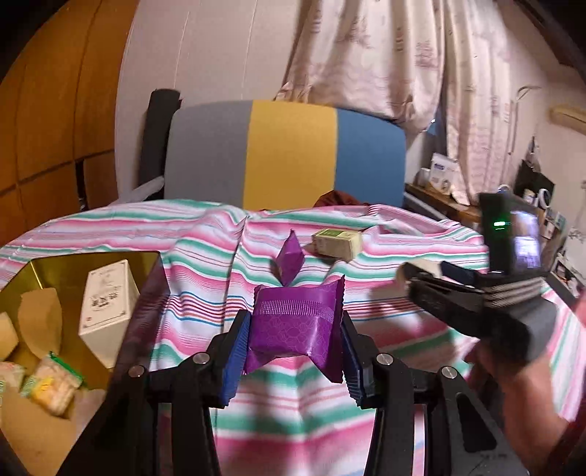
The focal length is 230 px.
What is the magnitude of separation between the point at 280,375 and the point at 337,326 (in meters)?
0.10

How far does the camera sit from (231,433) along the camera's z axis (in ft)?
0.36

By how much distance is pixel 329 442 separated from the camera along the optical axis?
0.12m

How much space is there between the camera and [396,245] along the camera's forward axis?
0.42 m

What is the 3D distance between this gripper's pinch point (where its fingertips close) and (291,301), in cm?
2.9

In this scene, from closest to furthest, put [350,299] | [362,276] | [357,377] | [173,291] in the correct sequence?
[357,377], [173,291], [350,299], [362,276]

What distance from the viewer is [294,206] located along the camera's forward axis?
931mm

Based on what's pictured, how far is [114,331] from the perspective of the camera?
12.6cm

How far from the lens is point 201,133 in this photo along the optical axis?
2.645ft

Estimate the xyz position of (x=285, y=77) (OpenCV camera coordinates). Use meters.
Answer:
(-0.030, -0.928, 0.901)

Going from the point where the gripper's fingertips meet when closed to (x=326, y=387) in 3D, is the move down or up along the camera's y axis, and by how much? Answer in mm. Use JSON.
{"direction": "down", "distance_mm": 70}

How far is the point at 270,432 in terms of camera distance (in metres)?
0.12

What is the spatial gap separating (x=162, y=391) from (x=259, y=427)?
0.315 feet

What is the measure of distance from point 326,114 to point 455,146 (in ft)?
2.76

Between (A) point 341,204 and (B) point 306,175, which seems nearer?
(A) point 341,204

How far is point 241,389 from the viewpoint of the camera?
143mm

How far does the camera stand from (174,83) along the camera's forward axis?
0.82 meters

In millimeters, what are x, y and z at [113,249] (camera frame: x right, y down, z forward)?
(-303, -11, 296)

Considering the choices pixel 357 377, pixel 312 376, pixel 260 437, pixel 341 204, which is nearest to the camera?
pixel 357 377

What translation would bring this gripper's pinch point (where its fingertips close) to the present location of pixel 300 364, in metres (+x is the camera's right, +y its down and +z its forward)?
(0.008, 0.061, 0.051)

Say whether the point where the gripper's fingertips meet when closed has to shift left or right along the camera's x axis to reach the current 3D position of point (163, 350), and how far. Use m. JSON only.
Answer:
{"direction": "left", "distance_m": 0.106}

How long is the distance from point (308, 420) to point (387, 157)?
1.06m

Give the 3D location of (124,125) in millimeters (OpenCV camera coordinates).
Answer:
(-983, -768, 883)

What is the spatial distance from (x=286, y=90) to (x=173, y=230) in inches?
38.78

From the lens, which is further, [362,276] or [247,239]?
[247,239]

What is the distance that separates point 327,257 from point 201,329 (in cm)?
21.0

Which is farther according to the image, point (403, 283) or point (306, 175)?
point (306, 175)
